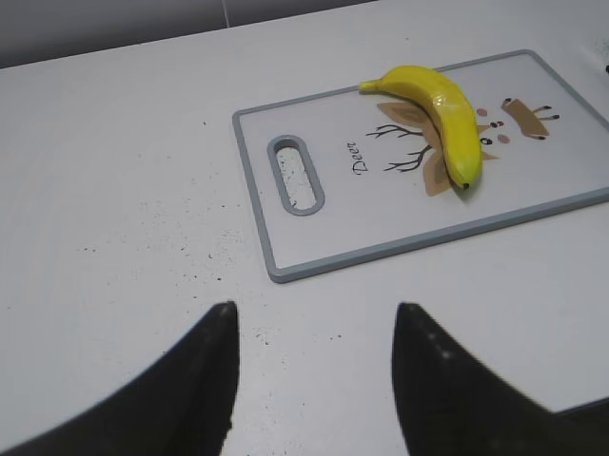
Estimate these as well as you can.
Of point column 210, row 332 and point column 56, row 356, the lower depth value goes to point column 210, row 332.
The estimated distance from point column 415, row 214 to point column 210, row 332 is 0.32 m.
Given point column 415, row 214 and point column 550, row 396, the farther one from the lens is point column 415, row 214.
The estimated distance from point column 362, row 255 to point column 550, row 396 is 0.16 m.
